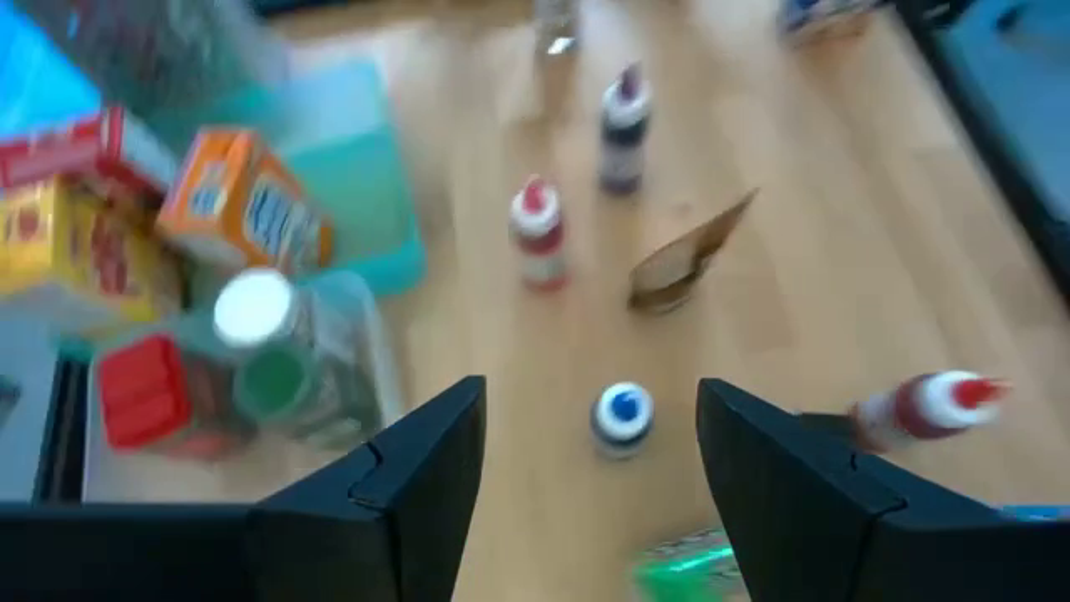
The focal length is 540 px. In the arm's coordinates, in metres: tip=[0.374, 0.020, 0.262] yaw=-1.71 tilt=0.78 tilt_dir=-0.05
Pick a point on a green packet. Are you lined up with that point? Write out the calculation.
Green packet: at (686, 571)
Going straight down, the gripper lands at: (590, 507)
Error right in the picture: about 0.039 m
Error up in the picture: about -0.035 m
Picture right, in the arm's axes = (cos(yaw), sin(yaw)) = (cos(-1.71), sin(-1.71)) = (-0.139, -0.990)
Picture up, in the arm's axes = (-sin(yaw), cos(yaw)) = (0.990, -0.139)
Move = error right * picture right + error up * picture up = 0.039 * (-0.139, -0.990) + (-0.035) * (0.990, -0.139) = (-0.040, -0.034) m
New position = tip + move = (0.374, 0.020) + (-0.040, -0.034) = (0.334, -0.014) m
Length of the move = sqrt((-0.040)^2 + (-0.034)^2) = 0.052 m
Lined up (within 0.02 m)? 0.052 >= 0.02, so no
